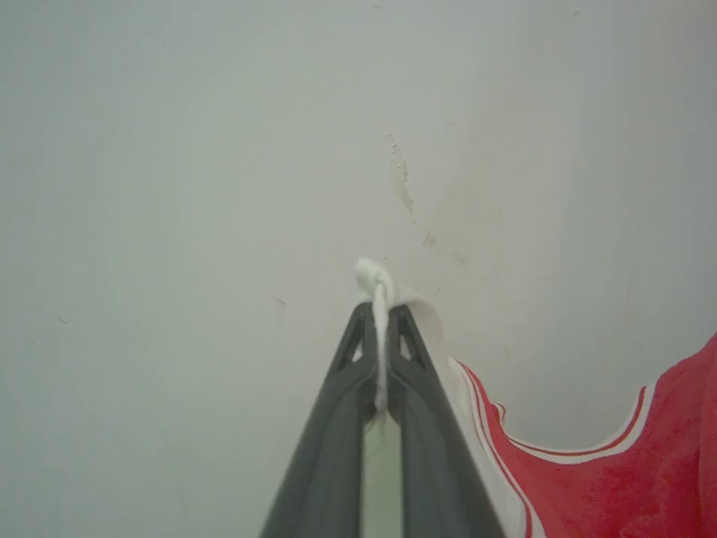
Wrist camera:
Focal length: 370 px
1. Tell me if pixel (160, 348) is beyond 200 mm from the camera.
Yes.
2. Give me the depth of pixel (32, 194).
Somewhere near 330 mm.
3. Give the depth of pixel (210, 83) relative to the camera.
The camera is 350 mm from pixel (210, 83).
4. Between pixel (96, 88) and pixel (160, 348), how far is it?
Close to 239 mm.
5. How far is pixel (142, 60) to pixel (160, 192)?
It comes to 117 mm.
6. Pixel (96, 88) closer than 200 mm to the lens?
No.
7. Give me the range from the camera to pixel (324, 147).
375 mm or so.
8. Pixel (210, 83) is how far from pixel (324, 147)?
I get 117 mm.
